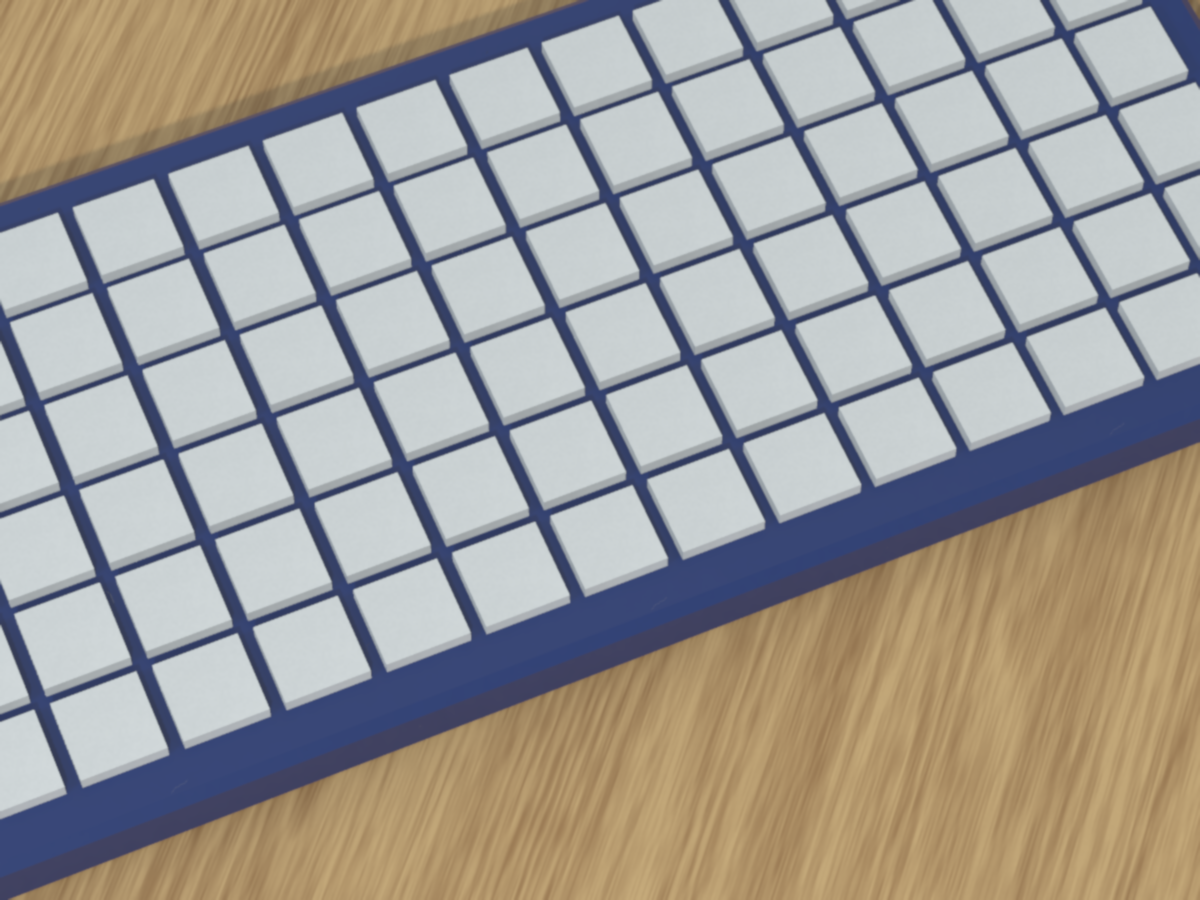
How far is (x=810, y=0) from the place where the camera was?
797 millimetres

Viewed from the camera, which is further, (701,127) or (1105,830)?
(701,127)

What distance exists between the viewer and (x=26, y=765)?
2.359ft

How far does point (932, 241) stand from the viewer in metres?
0.77

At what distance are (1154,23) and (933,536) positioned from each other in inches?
4.53

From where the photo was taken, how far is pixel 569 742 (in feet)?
2.43

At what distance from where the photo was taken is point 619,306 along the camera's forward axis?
764 mm

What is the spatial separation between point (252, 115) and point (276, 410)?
6.6 cm

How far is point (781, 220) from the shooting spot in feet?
2.54

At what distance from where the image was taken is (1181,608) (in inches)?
29.64

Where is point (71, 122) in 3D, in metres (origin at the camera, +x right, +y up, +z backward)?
(-0.103, 0.064, -0.803)

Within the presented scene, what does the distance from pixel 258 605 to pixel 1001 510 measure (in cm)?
13.7

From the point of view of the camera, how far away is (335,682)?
28.61 inches

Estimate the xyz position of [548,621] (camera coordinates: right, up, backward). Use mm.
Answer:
(-9, -31, -736)

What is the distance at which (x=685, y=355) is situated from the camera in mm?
762

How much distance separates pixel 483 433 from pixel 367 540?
1.23 inches

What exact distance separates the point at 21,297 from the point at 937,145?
0.17 metres

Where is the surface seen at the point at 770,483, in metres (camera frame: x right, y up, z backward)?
(0.031, -0.006, -0.746)
